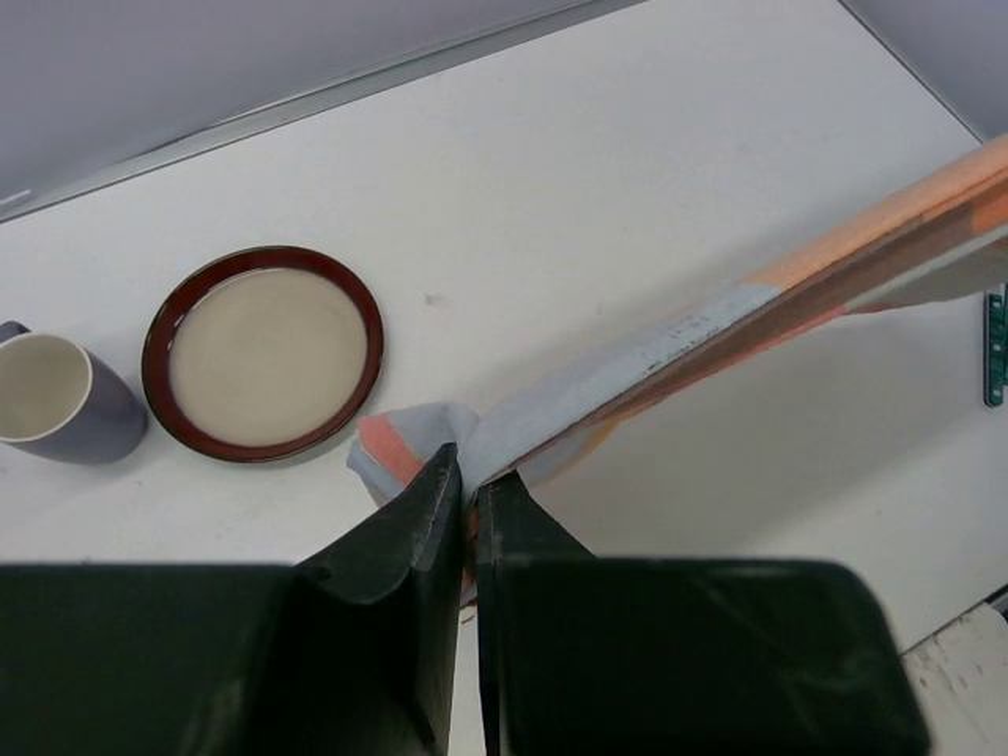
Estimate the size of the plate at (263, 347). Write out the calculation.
Real span ≈ 20.3 cm
Edges: (149, 399), (377, 308)
Span in the image = sqrt((377 - 149)^2 + (399 - 308)^2) = 245 px
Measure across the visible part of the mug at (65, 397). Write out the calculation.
Real span ≈ 8.0 cm
Edges: (46, 456), (82, 349)
Span in the image = sqrt((82 - 46)^2 + (456 - 349)^2) = 113 px
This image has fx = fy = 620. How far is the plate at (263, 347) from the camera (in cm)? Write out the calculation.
Depth = focal length * real span / span in the image = 620 * 20.3 / 245 = 51.4 cm
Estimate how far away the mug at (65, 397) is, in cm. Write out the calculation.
Depth = focal length * real span / span in the image = 620 * 8.0 / 113 = 43.9 cm
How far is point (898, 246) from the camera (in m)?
0.131
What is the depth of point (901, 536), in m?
0.497
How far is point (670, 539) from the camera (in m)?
0.492
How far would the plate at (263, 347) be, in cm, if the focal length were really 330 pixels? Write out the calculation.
Depth = focal length * real span / span in the image = 330 * 20.3 / 245 = 27.3 cm
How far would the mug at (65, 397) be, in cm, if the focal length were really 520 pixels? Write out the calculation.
Depth = focal length * real span / span in the image = 520 * 8.0 / 113 = 36.8 cm
